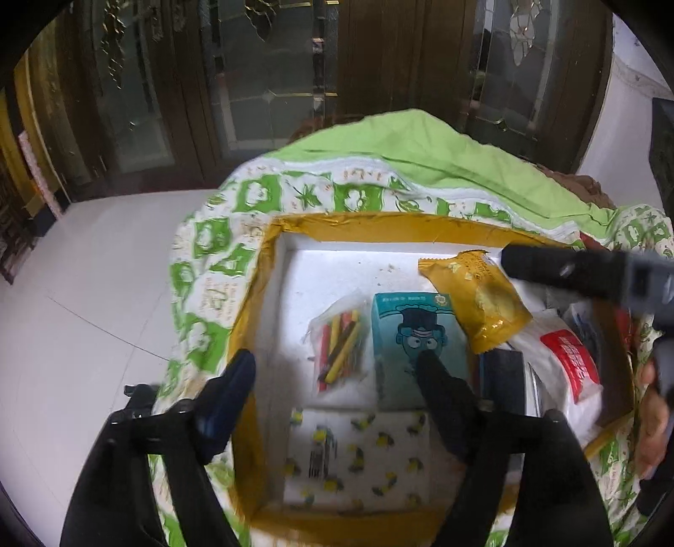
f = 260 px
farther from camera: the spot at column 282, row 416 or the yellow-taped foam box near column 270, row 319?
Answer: the yellow-taped foam box near column 270, row 319
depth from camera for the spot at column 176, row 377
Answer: 15.5 cm
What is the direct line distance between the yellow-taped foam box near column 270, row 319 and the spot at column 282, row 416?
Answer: 6.1 cm
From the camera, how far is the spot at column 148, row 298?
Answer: 72.5 cm
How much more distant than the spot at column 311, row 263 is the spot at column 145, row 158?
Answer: 78.0 cm
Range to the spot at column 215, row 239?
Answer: 21.7 cm
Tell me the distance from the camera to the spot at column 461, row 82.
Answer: 58.5 cm
